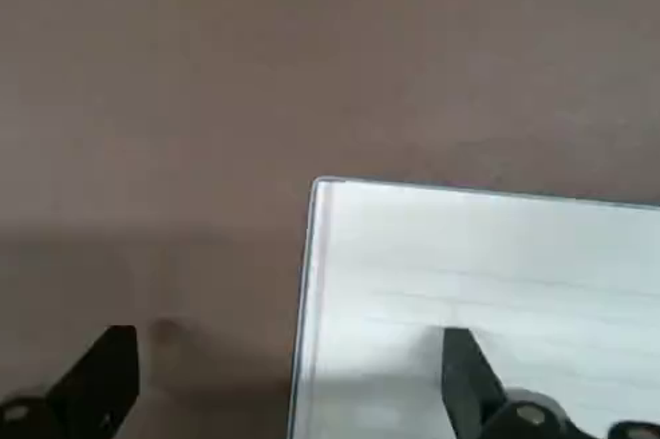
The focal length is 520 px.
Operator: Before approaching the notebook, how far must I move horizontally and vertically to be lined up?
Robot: Translate 8.8cm to the right and 1.2cm up.
